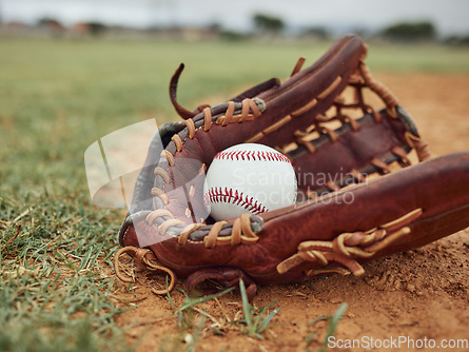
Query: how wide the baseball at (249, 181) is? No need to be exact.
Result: Approx. 73 millimeters.
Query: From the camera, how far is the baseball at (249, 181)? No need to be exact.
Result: Approx. 379 millimeters.
